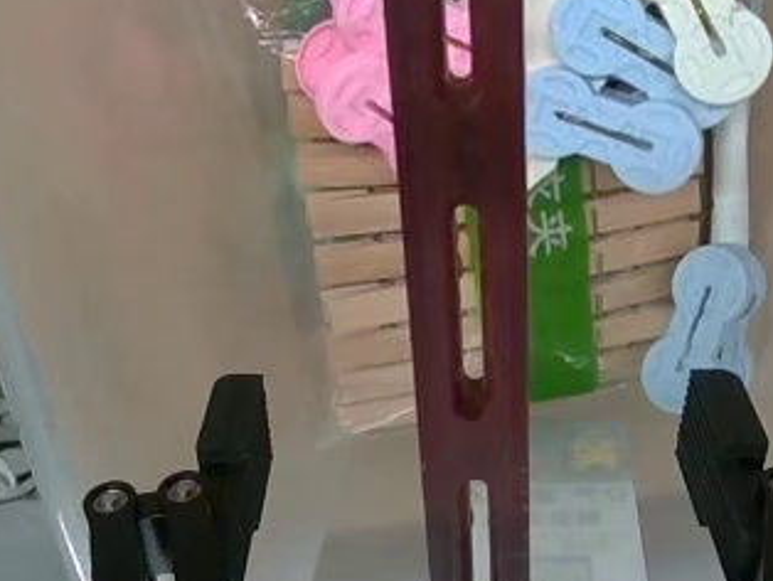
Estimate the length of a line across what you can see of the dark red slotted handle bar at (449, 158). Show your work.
Real size: about 1.7 cm
Endpoints: (397, 160), (523, 157)
Size in pixels = sqrt((523 - 397)^2 + (160 - 157)^2) = 126 px
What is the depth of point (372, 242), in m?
0.29
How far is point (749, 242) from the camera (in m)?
0.31
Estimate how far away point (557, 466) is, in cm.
31.1
